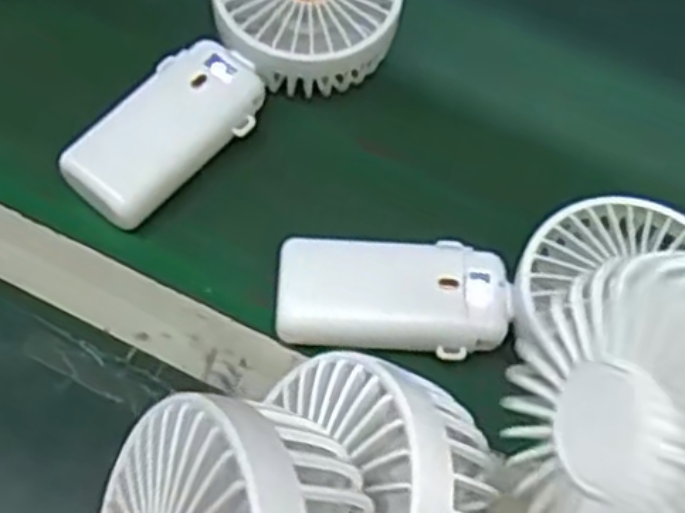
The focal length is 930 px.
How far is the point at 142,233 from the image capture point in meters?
0.409

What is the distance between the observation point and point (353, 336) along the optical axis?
0.378m

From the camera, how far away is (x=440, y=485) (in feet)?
0.789

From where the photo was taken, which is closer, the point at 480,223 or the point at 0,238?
the point at 0,238

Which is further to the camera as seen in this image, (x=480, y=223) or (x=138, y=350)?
(x=480, y=223)

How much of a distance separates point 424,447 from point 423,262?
5.91 inches

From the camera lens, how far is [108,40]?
47.4 cm

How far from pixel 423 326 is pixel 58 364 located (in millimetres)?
147

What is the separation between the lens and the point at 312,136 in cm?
43.7

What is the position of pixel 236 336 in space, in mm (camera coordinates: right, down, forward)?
(-45, 34, 392)

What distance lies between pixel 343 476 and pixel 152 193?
20.9cm

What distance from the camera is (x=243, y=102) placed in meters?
0.419

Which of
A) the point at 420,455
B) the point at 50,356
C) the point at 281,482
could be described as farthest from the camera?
the point at 50,356

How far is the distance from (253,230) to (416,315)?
8.8 cm

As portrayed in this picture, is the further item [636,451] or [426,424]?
[426,424]

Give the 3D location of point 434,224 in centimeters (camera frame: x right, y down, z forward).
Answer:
(4.3, -1.5, 44.2)

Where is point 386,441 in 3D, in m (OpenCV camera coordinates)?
(0.012, 0.049, 0.249)

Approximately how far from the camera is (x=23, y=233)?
0.394 meters

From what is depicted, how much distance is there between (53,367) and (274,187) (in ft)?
0.424

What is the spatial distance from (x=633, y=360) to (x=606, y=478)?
2.9cm

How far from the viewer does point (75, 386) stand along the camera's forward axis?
35.8 centimetres

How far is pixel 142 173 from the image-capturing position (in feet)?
1.312

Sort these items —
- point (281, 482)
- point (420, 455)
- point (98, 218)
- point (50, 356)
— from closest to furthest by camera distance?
point (281, 482), point (420, 455), point (50, 356), point (98, 218)
